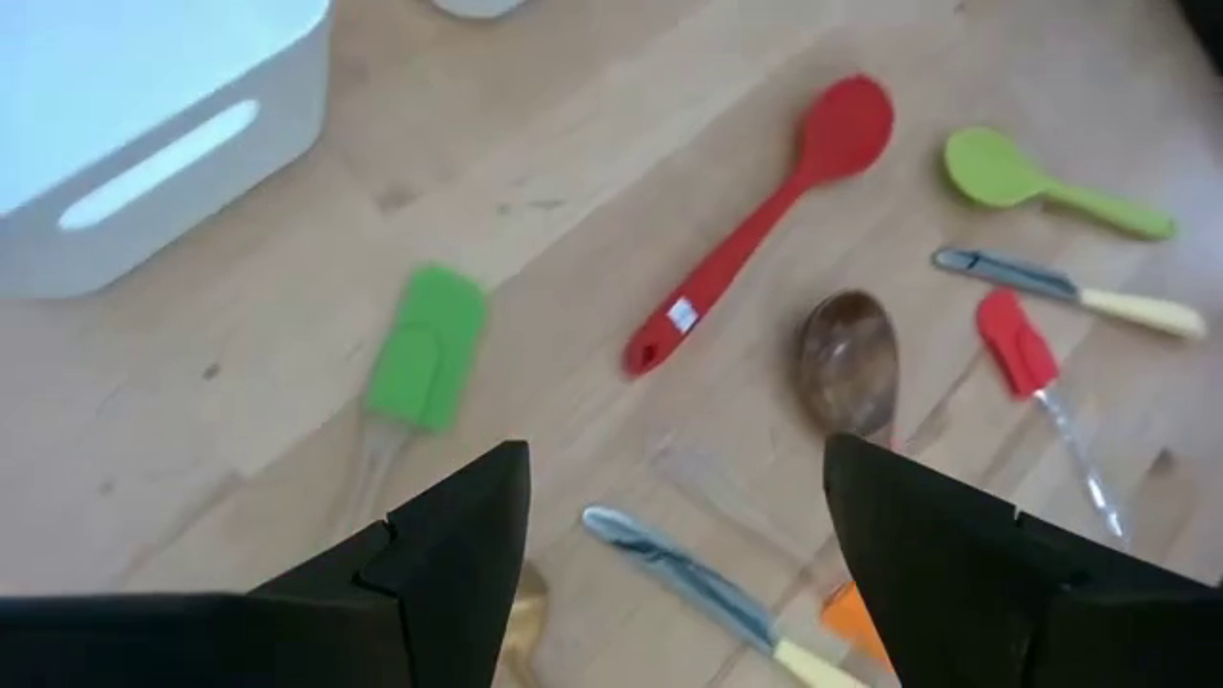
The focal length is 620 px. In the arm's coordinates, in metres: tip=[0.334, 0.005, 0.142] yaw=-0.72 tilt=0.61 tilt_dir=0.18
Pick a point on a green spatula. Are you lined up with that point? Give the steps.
Green spatula: pixel (425, 344)
Spot straight below the gripper: (494, 439)
Gap right in the picture: about -0.028 m
Gap up in the picture: about 0.037 m
Picture right, in the arm's axes = (cos(yaw), sin(yaw)) = (cos(-0.72), sin(-0.72)) = (0.752, -0.659)
Picture up, in the arm's axes = (-sin(yaw), cos(yaw)) = (0.659, 0.752)
Move = gap right * picture right + gap up * picture up = -0.028 * (0.752, -0.659) + 0.037 * (0.659, 0.752) = (0.003, 0.046) m
Goal = tip + move = (0.334, 0.005) + (0.003, 0.046) = (0.337, 0.051) m
Distance to move = sqrt(0.003^2 + 0.046^2) = 0.046 m
Lined up (within 0.02 m)? 0.046 >= 0.02, so no
